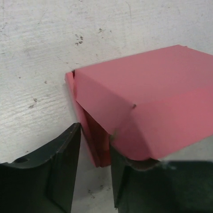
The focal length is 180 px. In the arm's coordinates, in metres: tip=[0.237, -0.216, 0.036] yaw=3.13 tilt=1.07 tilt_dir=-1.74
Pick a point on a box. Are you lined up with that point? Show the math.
Box: pixel (163, 98)
Spot straight below the gripper: (94, 128)
Offset right in the picture ≈ 0.021 m
Offset up in the picture ≈ 0.013 m
Picture right, in the arm's axes = (cos(yaw), sin(yaw)) = (cos(3.13), sin(3.13)) = (-1.000, 0.012)
Picture up, in the arm's axes = (-sin(yaw), cos(yaw)) = (-0.012, -1.000)
Move = offset right · picture right + offset up · picture up = 0.021 · (-1.000, 0.012) + 0.013 · (-0.012, -1.000) = (-0.021, -0.013) m
Target = tip + move = (0.237, -0.216) + (-0.021, -0.013) = (0.216, -0.229) m
Distance to move = √((-0.021)² + (-0.013)²) = 0.025 m
Lined up (within 0.02 m)? 0.025 ≥ 0.02, so no
